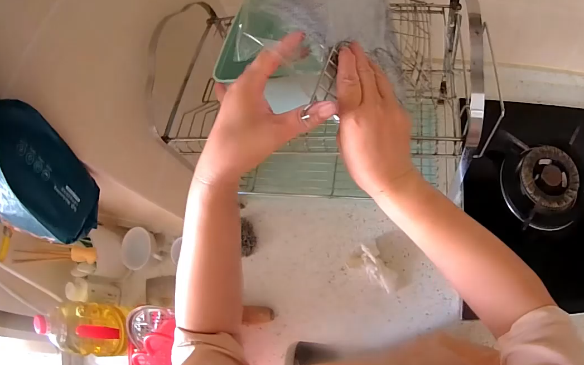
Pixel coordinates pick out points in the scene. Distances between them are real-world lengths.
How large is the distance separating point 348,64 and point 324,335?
1.560 feet

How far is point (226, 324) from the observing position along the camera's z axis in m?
0.34

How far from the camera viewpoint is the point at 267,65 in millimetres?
273

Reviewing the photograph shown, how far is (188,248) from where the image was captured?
30.6 centimetres

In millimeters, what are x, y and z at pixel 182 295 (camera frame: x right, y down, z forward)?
(-115, 113, 323)

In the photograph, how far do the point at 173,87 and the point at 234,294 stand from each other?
1.028 ft

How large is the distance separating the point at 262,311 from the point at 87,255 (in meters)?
0.35

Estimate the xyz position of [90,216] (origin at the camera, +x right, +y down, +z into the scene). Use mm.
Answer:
(-265, 44, 387)

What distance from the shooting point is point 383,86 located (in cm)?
29.0

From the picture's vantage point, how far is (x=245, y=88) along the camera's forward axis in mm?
267

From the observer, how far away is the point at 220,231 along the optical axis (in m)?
0.29

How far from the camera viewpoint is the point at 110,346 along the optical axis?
1.831ft

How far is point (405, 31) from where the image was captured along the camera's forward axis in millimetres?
403

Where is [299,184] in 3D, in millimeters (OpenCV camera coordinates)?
(16, 4, 678)

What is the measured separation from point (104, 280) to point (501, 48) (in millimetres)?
1062

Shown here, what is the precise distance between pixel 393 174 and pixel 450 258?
0.10m

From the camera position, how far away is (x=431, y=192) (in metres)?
0.29
